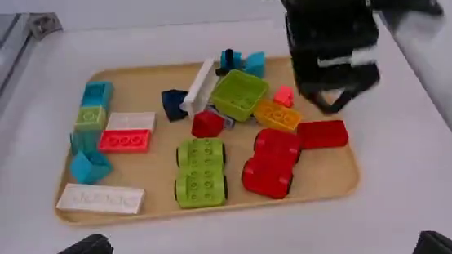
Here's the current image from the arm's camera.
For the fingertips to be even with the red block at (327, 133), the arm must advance 33 cm.
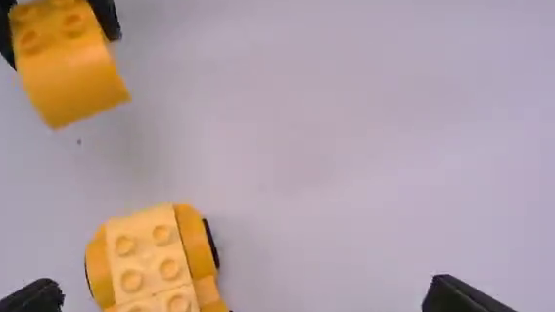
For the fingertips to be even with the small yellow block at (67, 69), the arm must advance 6 cm.
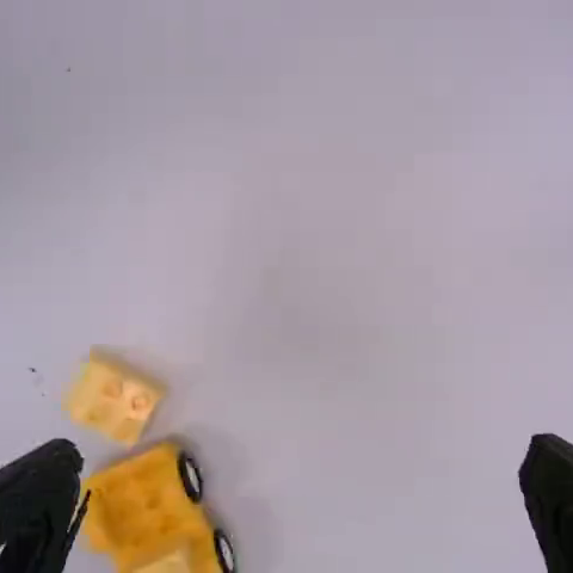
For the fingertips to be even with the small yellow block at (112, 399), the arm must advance 11 cm.
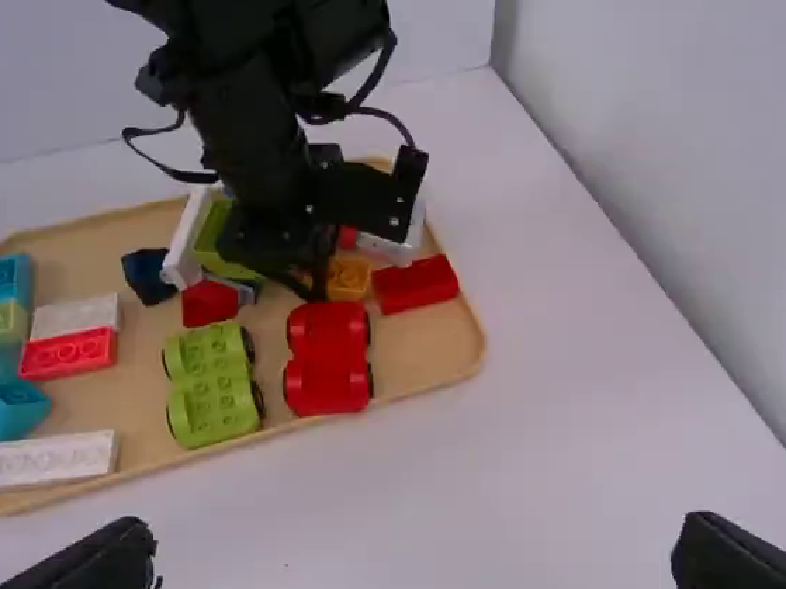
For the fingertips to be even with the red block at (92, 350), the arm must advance 30 cm.
